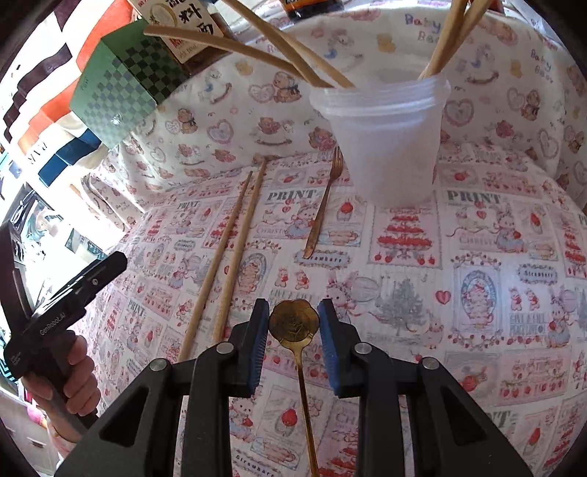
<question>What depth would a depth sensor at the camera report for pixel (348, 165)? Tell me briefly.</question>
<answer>16.6 cm, roughly.</answer>
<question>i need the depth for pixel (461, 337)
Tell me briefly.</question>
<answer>The camera is 9.9 cm from pixel (461, 337).</answer>
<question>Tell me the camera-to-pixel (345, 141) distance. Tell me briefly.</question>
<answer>I'd estimate 13.4 cm.</answer>
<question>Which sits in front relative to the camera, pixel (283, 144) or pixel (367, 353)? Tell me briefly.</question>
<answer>Pixel (367, 353) is closer to the camera.</answer>
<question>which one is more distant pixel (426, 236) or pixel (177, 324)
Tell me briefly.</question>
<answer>That would be pixel (177, 324).</answer>
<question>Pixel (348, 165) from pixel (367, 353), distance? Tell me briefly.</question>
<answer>14.0 cm</answer>
